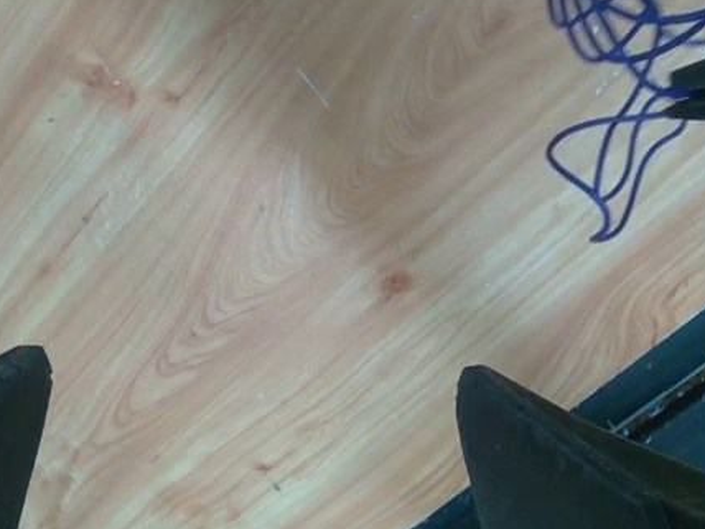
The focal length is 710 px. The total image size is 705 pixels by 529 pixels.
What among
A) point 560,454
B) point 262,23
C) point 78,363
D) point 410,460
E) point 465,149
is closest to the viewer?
point 560,454

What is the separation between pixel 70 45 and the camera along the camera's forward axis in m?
0.317

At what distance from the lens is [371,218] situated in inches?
13.78

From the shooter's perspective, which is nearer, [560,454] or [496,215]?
[560,454]

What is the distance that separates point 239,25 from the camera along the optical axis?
0.318 m

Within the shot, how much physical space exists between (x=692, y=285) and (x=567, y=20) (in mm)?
142

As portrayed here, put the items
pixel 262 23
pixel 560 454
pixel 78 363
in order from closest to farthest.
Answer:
pixel 560 454 → pixel 262 23 → pixel 78 363

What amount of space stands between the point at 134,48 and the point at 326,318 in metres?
0.162

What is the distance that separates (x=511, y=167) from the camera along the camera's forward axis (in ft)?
1.128

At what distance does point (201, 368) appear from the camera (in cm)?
37.6

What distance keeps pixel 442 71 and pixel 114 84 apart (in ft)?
0.495

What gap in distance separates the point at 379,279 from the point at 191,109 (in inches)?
4.86

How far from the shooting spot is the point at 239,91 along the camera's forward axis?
327mm

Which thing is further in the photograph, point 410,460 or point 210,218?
point 410,460

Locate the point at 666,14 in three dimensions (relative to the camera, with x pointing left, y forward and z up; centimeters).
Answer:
(-13.1, 32.4, 10.6)

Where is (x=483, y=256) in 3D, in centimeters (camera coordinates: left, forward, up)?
(-6.2, 35.9, 0.4)

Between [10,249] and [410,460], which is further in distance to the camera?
[410,460]

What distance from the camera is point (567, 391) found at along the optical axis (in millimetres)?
385

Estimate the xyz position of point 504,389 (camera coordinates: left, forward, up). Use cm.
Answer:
(-2.5, 12.5, -2.1)

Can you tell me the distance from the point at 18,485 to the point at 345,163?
0.241 meters

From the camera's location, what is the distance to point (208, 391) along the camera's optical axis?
380 millimetres

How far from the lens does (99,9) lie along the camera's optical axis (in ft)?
1.025

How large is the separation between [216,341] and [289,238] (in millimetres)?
70
